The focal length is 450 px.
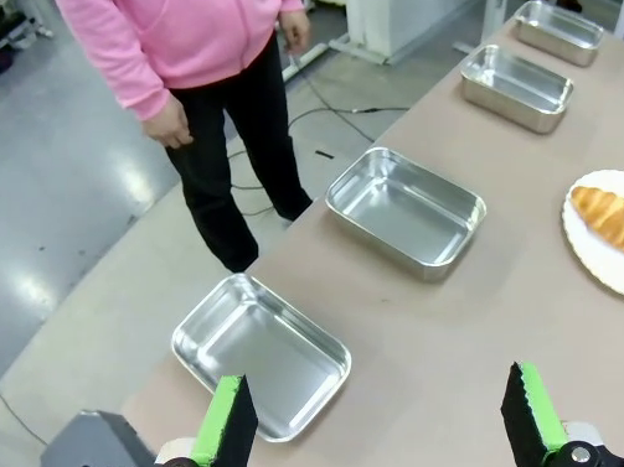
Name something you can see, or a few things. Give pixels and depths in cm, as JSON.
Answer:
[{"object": "table", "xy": [469, 369], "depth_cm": 47.4}]

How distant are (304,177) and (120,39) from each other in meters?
1.261

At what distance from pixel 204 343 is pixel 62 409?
4.561ft

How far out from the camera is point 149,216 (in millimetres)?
1939

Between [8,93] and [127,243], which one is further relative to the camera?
[8,93]

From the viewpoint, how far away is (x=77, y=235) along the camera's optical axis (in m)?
1.953

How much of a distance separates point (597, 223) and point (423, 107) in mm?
345

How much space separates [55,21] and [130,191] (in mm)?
3061

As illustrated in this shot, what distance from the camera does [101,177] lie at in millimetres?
2147

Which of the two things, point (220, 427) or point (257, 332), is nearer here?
point (220, 427)

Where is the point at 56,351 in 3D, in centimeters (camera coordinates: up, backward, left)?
(-46.9, -162.5, 107.4)

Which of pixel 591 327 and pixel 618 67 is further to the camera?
pixel 618 67

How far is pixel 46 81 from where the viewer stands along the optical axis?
292.1 centimetres

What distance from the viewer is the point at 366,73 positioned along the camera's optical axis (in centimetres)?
225.7

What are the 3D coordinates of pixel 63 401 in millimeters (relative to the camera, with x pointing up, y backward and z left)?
(-639, -1497, 988)

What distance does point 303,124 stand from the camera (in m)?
2.093

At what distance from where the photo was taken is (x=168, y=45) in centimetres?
78.0

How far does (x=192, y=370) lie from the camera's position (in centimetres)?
46.4
